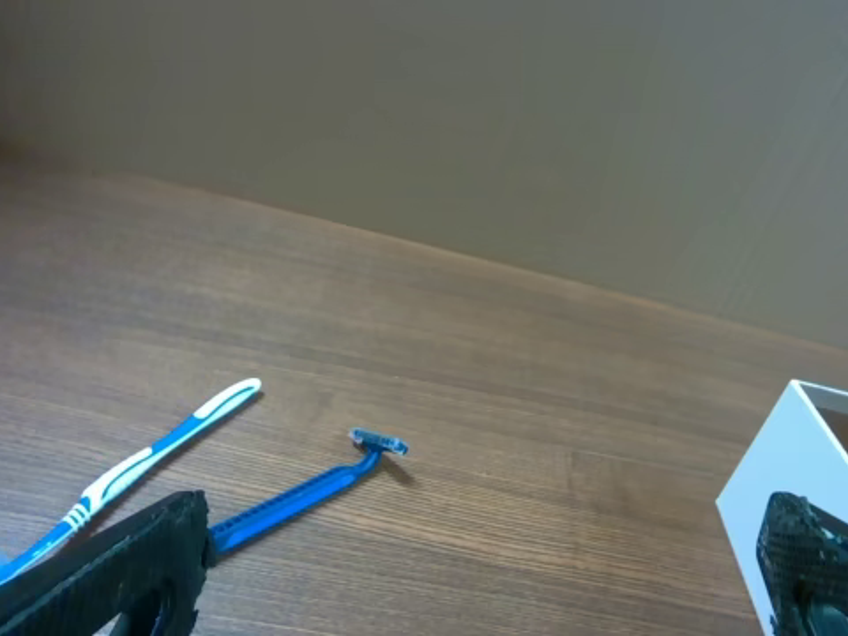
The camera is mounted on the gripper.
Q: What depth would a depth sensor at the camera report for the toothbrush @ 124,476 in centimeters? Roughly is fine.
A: approx. 28 centimetres
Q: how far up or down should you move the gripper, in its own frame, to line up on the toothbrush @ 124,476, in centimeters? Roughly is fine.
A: down 12 centimetres
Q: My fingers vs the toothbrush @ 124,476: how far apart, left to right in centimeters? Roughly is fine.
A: left 18 centimetres
